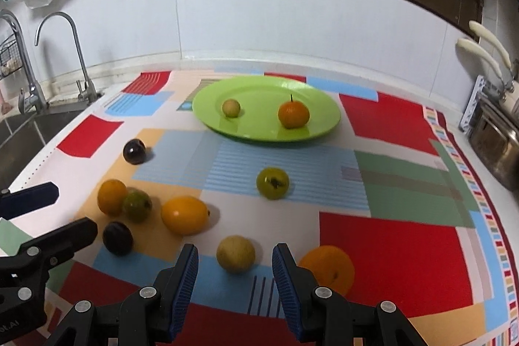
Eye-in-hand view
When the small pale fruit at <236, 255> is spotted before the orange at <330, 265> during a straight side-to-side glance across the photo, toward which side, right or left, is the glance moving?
right
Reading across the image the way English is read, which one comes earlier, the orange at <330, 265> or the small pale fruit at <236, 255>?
the small pale fruit
